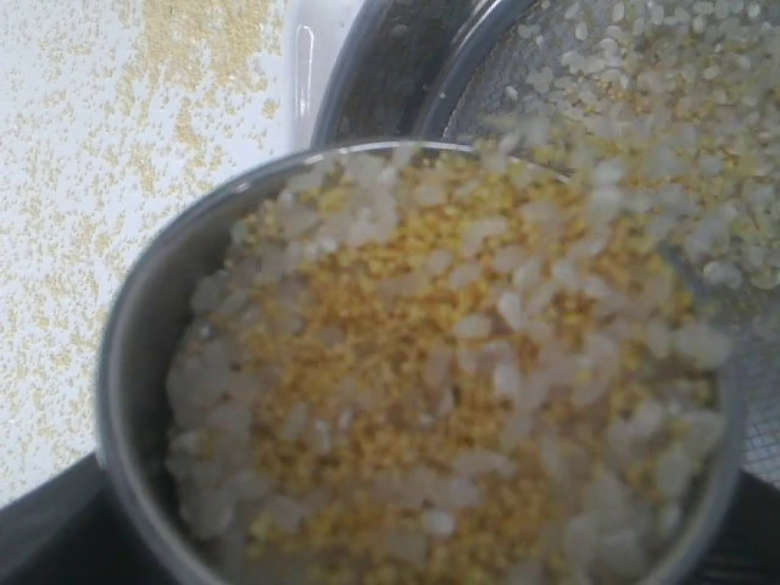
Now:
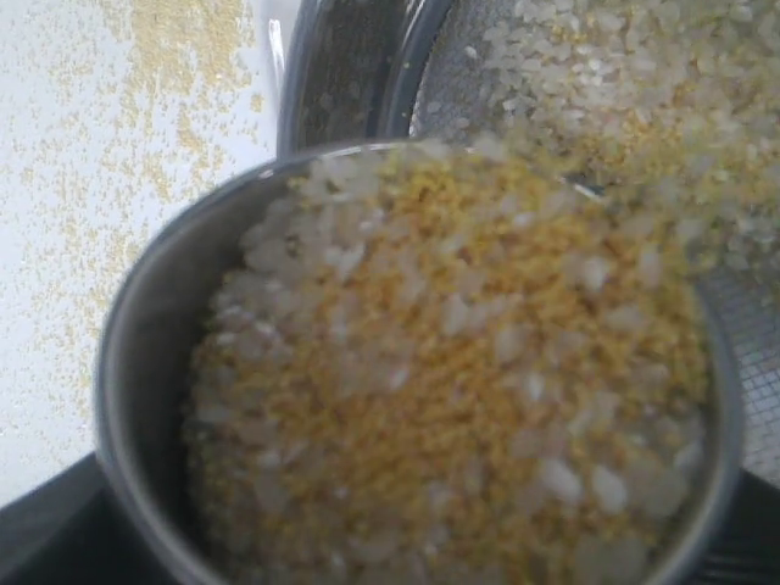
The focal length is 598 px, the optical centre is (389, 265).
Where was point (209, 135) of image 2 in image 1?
[210, 135]
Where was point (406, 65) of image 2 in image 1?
[442, 95]
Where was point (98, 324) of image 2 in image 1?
[47, 314]
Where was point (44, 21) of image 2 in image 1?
out of view
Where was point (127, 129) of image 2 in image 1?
[118, 116]
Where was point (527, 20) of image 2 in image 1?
[573, 70]
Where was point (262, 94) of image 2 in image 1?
[277, 102]
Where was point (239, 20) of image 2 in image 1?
[263, 26]
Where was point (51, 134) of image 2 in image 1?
[30, 110]
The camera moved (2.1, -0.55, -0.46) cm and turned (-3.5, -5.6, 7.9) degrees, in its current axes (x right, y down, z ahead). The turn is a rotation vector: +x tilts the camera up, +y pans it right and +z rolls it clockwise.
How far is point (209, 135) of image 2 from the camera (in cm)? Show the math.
In image 1: (210, 135)
Lens distortion: small
Without the rotation = (210, 135) rotated by (3.5, 5.6, -7.9) degrees = (252, 122)
Parallax in x = 252 - 209 = 43 px
Pixels from centre = 252 - 389 = -137 px
Depth = (focal length * move right - pixels from centre * move ahead) / parallax = (598 * 2.1 - (-137) * (-0.46)) / 43 = (1255.8 - 63.02) / 43 = 1192.78 / 43 = 27.7 cm
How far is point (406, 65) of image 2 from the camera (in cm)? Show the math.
In image 1: (442, 95)
Lens distortion: small
Without the rotation = (442, 95) rotated by (3.5, 5.6, -7.9) degrees = (476, 43)
Parallax in x = 476 - 406 = 70 px
Pixels from centre = 476 - 389 = 87 px
Depth = (focal length * move right - pixels from centre * move ahead) / parallax = (598 * 2.1 - 87 * (-0.46)) / 70 = (1255.8 - (-40.02)) / 70 = 1295.82 / 70 = 18.5 cm
